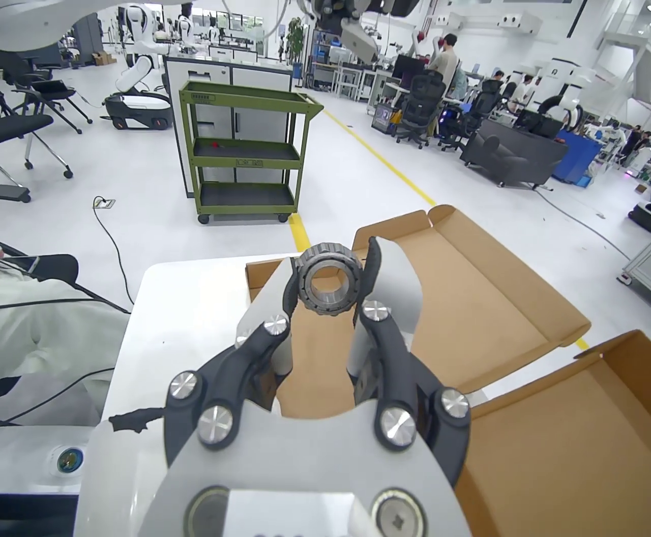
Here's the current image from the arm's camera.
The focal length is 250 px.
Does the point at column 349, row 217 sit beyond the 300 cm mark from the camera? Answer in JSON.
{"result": false}

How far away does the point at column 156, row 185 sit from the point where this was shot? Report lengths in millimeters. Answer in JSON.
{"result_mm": 1745}

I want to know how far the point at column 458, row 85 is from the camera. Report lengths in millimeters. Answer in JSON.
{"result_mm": 3284}

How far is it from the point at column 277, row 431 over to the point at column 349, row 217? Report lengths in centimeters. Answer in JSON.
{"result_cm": 177.3}

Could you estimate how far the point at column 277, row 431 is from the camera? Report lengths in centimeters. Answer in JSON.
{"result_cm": 5.7}

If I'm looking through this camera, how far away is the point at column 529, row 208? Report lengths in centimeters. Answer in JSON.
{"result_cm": 237.7}

